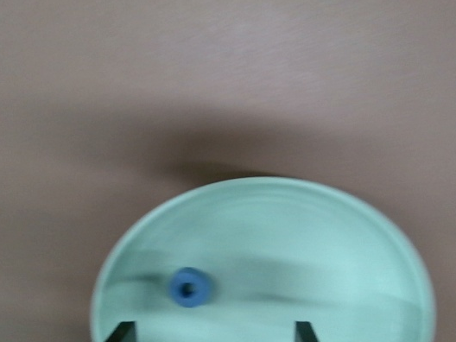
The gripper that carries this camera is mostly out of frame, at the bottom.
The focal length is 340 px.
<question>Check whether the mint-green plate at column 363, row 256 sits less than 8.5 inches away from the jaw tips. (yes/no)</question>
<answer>Yes.</answer>
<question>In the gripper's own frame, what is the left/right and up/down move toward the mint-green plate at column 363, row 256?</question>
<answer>Right: 3.4 inches, then up: 1.2 inches.</answer>
